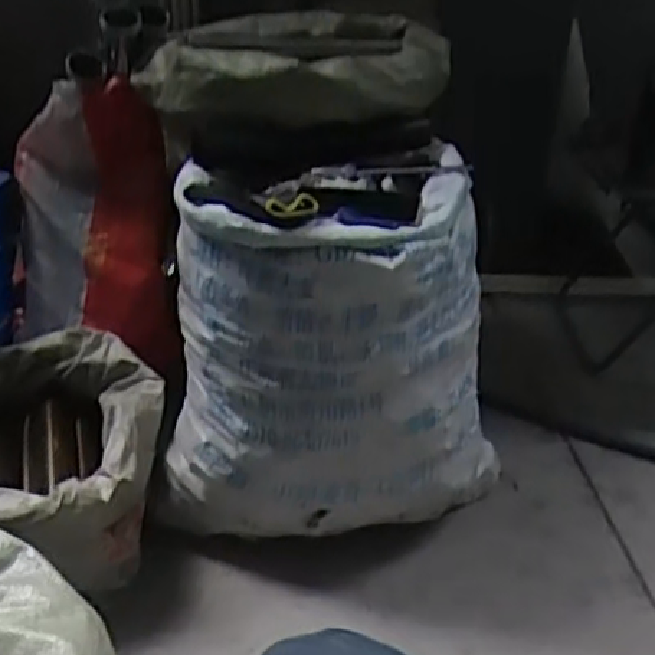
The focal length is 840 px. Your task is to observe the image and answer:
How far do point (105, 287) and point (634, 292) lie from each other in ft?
3.922

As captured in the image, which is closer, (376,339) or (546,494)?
(376,339)

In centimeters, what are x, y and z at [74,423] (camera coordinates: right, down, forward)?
(-39.1, 14.9, 129.9)

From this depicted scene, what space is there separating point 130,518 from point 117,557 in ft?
0.179

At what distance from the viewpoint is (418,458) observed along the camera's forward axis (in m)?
1.113

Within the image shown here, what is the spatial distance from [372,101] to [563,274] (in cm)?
87.1

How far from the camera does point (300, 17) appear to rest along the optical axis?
146.6cm

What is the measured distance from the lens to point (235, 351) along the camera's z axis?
1.045m

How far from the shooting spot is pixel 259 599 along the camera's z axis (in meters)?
1.133

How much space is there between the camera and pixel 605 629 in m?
1.090

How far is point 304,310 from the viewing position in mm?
986

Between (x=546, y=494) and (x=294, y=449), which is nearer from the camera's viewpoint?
(x=294, y=449)

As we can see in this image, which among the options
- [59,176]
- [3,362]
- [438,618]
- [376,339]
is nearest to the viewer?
[376,339]

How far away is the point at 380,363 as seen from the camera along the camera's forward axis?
1.013 meters

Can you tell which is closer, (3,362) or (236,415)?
(236,415)

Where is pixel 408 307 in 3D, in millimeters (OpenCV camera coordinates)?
(96, -24, 1003)

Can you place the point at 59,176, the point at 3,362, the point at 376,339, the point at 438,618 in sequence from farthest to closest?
the point at 59,176 → the point at 3,362 → the point at 438,618 → the point at 376,339

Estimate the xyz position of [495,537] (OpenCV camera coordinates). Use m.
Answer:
(0.246, 0.306, 1.228)

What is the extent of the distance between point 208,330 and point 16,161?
0.606m

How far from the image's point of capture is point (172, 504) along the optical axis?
3.963ft

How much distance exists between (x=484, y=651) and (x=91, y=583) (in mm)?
509

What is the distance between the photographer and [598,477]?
135.9 centimetres

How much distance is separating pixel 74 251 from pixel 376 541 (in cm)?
67.7
